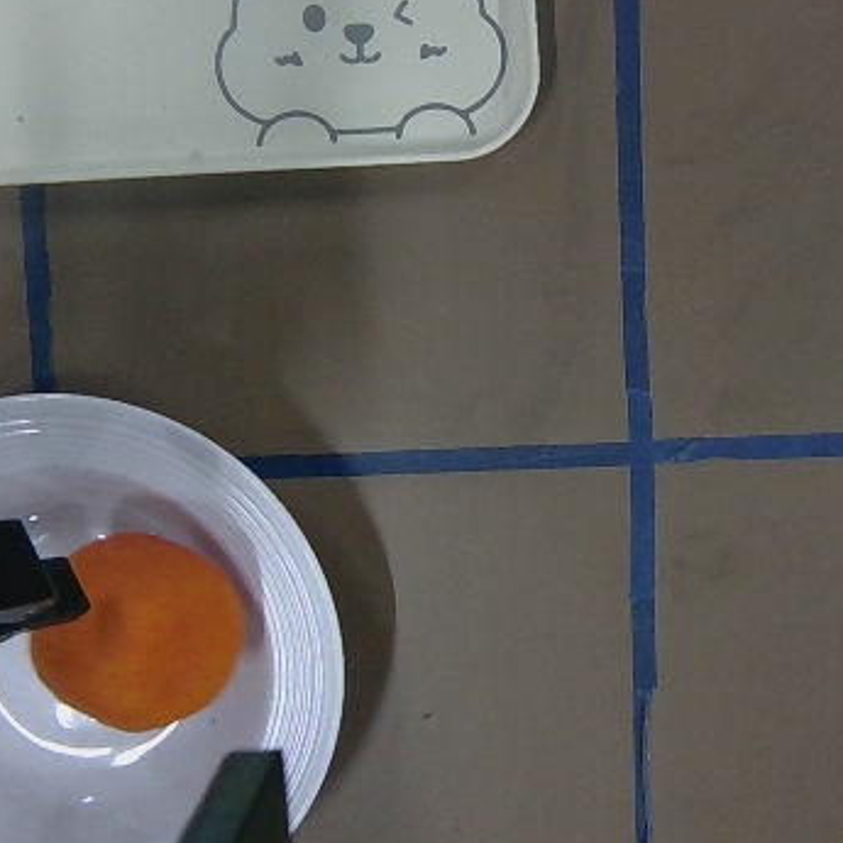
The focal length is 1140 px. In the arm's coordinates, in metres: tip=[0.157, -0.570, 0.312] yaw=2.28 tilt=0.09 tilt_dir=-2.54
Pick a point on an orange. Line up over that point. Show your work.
Orange: pixel (150, 658)
Spot straight below the gripper: (567, 479)
Gap right in the image: about -0.163 m
Gap up in the image: about -0.060 m
Image right, in the arm's axes = (cos(yaw), sin(yaw)) = (cos(2.28), sin(2.28)) = (-0.651, 0.759)
Image up, in the arm's axes = (-sin(yaw), cos(yaw)) = (-0.759, -0.651)
Move = gap right * image right + gap up * image up = -0.163 * (-0.651, 0.759) + (-0.060) * (-0.759, -0.651) = (0.152, -0.085) m
Goal = tip + move = (0.157, -0.570) + (0.152, -0.085) = (0.309, -0.655) m
Distance to move = sqrt(0.152^2 + (-0.085)^2) = 0.174 m
Lined up to begin with (within 0.02 m)? 0.174 >= 0.02, so no
